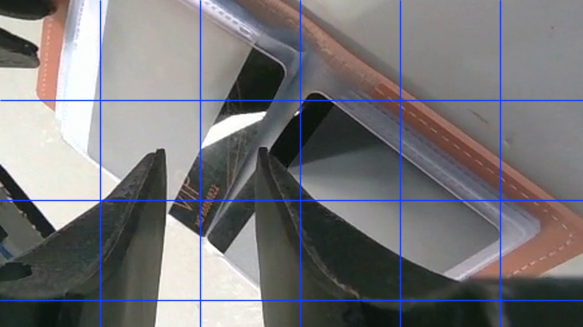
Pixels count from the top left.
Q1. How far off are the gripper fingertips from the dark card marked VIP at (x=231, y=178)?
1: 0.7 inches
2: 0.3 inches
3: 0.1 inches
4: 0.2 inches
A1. 1

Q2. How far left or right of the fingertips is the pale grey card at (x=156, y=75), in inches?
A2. 0.6 inches left

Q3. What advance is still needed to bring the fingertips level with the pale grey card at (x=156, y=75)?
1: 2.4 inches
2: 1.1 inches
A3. 2

